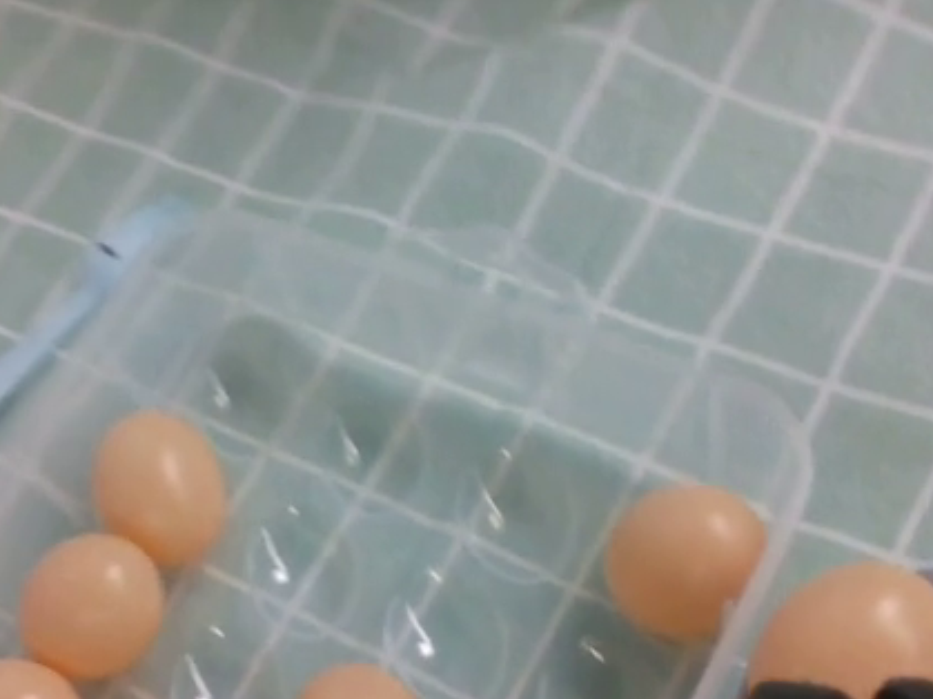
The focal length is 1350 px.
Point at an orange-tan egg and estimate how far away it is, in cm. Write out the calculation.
Location: (90, 606)
Endpoints: (58, 669), (127, 542)
Apparent size = √((127 − 58)² + (669 − 542)²) = 145 px
Actual size ≈ 4.5 cm
Depth = focal length × actual size ÷ apparent size = 1350 × 4.5 ÷ 145 = 41.9 cm
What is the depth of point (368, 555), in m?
0.45
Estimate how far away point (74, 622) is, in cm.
42.3
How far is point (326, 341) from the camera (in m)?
0.49
